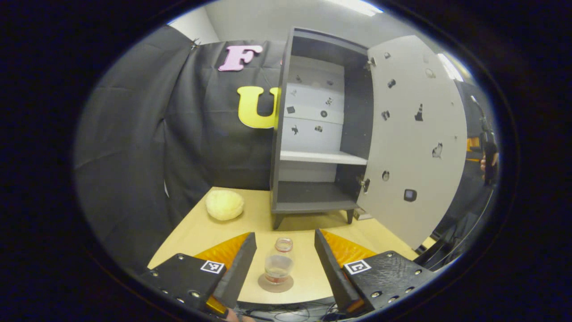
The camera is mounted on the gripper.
Query: Which is closest to the camera between the surface at (269,223) and the surface at (199,187)? Tell me briefly.
Result: That would be the surface at (269,223).
Query: depth of the surface at (194,150)
Tell me briefly.
Result: Maybe 806 millimetres.
Query: Quick one: the surface at (191,255) or the surface at (242,230), which is farther out from the camera? Tell me briefly.
Result: The surface at (242,230) is deeper.
Query: Work out how far the surface at (211,140) is from the camera's viewpoint. Tell me briefly.
Result: About 821 millimetres.
Query: Find the depth of the surface at (360,174). Tell me briefly.
Result: Approximately 553 millimetres.
